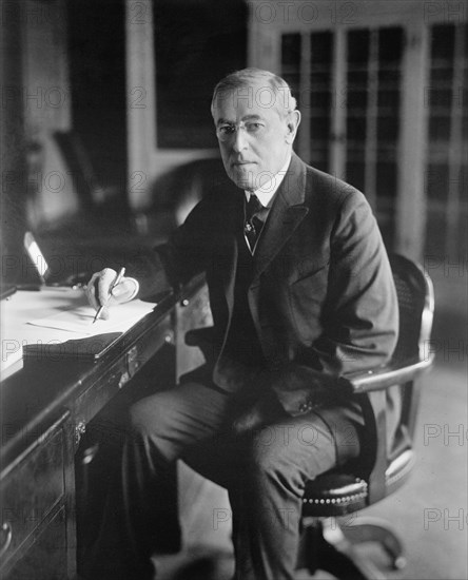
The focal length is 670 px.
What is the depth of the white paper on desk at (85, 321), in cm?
124.0
